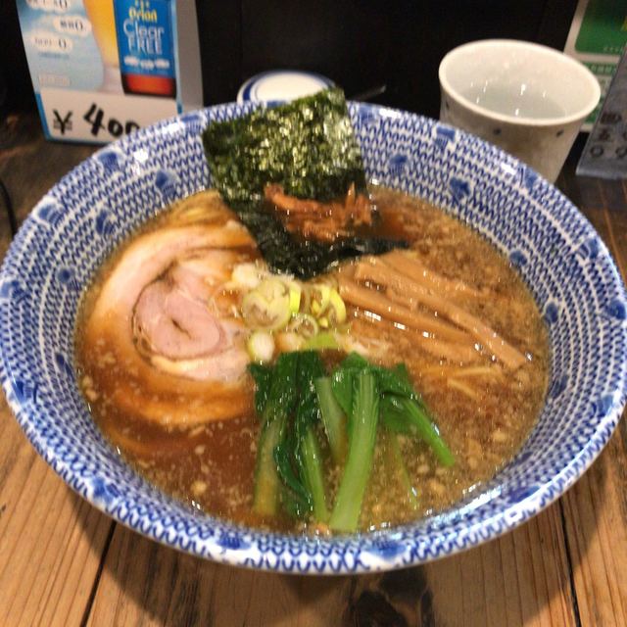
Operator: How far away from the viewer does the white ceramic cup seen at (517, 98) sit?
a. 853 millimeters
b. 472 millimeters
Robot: b
